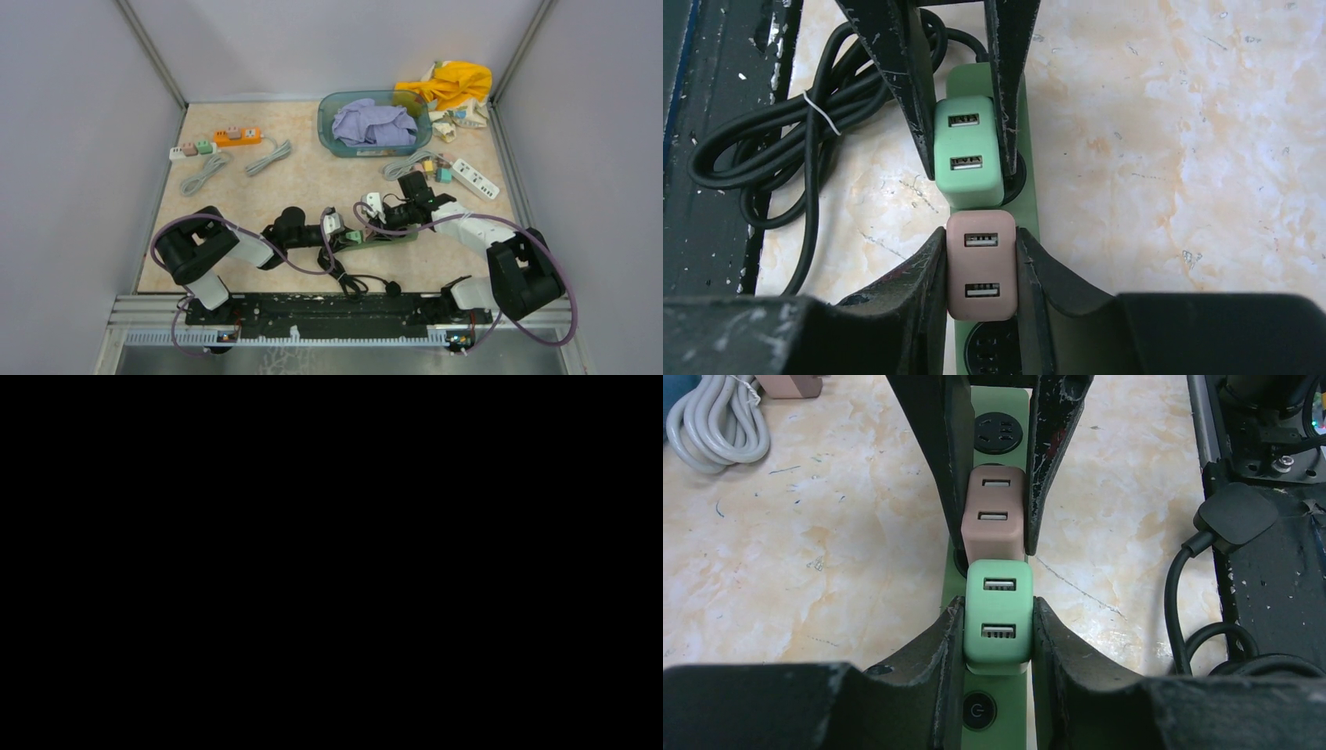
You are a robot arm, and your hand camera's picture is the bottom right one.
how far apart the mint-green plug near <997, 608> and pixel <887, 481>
approx. 0.183 meters
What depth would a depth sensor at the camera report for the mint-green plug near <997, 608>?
approx. 0.124 meters
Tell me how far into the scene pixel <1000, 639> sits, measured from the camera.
approx. 0.120 meters
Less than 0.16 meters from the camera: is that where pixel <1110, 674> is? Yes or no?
yes
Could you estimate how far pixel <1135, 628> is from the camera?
approx. 0.206 meters
